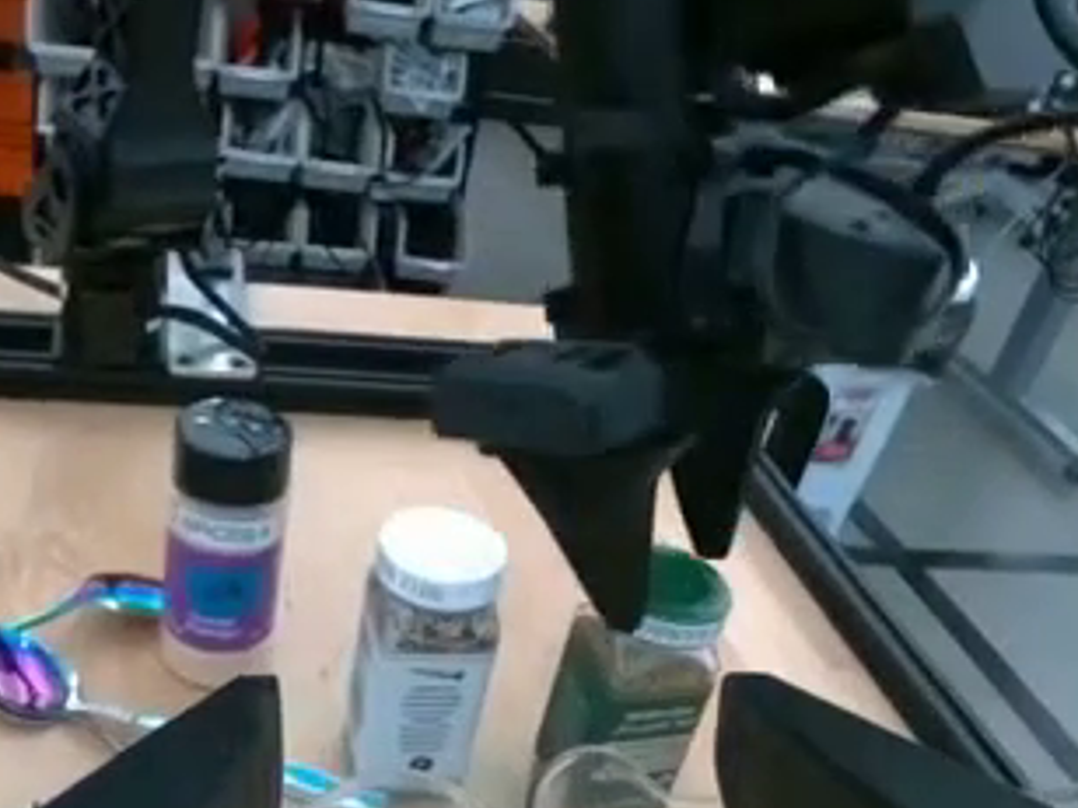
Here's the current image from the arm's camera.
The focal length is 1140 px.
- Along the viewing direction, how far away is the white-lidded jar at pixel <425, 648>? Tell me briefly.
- 0.39 m.
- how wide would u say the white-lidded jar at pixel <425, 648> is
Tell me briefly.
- About 0.05 m, judging by the image.
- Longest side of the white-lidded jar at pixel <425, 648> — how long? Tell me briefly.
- Probably 0.11 m.
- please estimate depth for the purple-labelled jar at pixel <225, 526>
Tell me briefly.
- Roughly 0.42 m.
